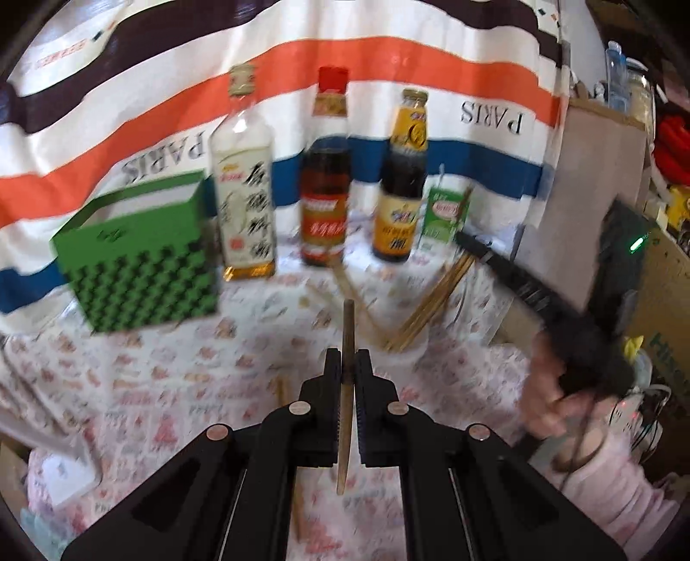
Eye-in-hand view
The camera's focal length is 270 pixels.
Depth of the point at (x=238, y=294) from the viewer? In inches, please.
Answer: 11.7in
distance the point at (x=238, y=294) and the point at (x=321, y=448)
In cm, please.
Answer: 26.4cm
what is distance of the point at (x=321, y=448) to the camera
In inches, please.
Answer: 2.6in
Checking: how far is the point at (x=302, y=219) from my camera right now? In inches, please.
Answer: 12.6in
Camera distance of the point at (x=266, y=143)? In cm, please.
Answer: 23.4cm
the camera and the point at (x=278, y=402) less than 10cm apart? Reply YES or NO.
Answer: NO
